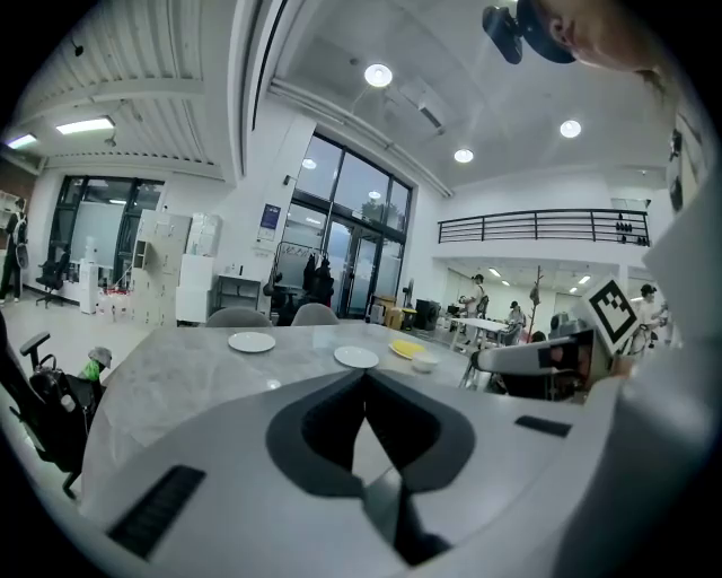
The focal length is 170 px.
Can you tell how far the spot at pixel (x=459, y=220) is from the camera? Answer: 5.02 m
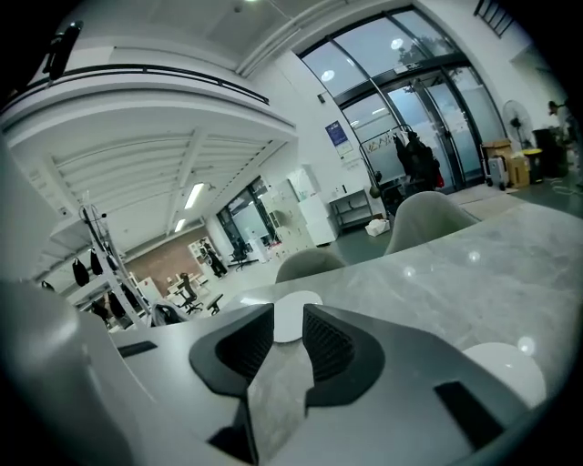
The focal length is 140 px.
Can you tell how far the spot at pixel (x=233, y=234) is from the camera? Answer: 4.90 m
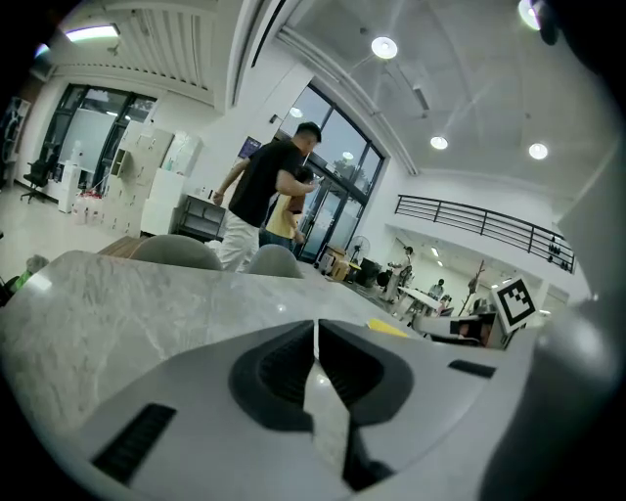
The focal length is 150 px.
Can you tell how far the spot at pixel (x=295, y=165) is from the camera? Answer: 0.79 m
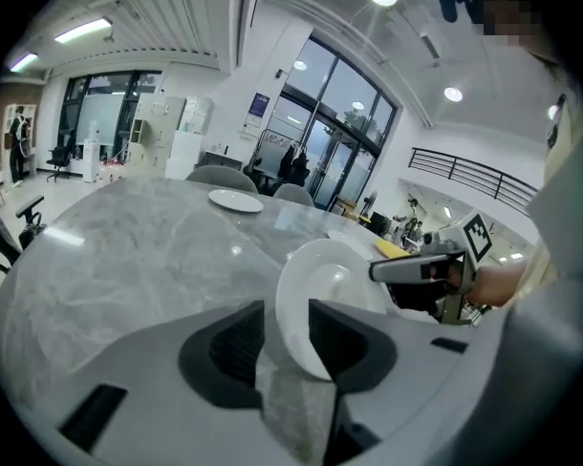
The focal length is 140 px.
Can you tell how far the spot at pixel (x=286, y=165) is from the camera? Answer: 3.04 m
